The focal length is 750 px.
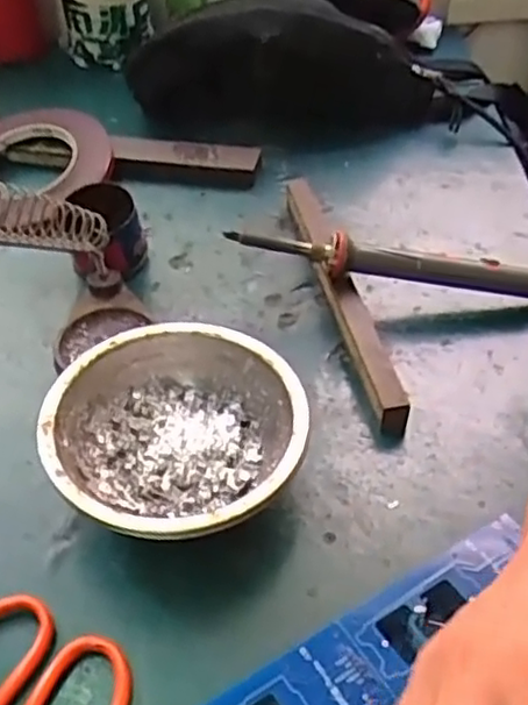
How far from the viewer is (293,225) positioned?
0.54 m

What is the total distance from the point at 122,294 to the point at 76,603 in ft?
0.68

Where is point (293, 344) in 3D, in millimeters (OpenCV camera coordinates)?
(18, -5, 466)

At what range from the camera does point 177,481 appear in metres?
0.38

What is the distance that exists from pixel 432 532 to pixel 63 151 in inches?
16.42

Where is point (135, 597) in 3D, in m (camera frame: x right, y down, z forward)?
(-0.061, 0.115, 0.351)

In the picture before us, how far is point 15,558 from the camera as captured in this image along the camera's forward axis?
0.37 m

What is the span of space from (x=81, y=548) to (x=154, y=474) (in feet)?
0.17

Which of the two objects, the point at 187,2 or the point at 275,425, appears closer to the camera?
the point at 275,425

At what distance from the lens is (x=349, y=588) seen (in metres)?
0.35

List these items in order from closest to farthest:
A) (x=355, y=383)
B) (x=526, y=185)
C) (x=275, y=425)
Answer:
1. (x=275, y=425)
2. (x=355, y=383)
3. (x=526, y=185)

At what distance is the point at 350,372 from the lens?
1.467 feet

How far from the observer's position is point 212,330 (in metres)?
0.41

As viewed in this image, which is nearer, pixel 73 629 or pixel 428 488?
pixel 73 629

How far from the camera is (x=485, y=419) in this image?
42.2 centimetres

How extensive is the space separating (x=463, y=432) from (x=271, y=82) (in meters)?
0.34

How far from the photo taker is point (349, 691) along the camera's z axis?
0.992ft

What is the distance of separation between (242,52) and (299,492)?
374mm

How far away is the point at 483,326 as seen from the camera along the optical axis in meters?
0.48

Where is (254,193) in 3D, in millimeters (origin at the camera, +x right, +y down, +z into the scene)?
(-8, -122, 578)

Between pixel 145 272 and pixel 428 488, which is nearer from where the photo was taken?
pixel 428 488

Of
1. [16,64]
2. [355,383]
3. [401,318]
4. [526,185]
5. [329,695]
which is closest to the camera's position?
[329,695]

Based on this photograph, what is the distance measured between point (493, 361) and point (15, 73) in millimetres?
559
